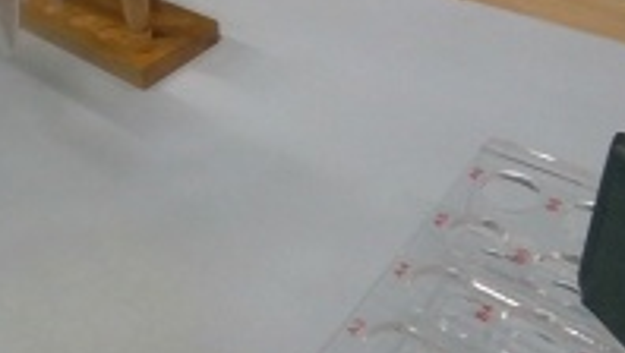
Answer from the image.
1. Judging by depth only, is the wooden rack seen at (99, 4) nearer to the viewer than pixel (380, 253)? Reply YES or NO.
NO
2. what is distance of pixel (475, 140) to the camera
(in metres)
The estimated depth of pixel (475, 140) from the camera is 0.358 m.
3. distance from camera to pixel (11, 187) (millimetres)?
In camera coordinates, pixel (11, 187) has a depth of 326 mm.
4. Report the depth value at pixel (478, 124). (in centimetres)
The distance from the camera to pixel (478, 124) is 36.6 cm.
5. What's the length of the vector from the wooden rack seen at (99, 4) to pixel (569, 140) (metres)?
As the crow flies, the wooden rack seen at (99, 4) to pixel (569, 140) is 0.290 m.
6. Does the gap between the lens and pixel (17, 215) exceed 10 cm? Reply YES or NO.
YES
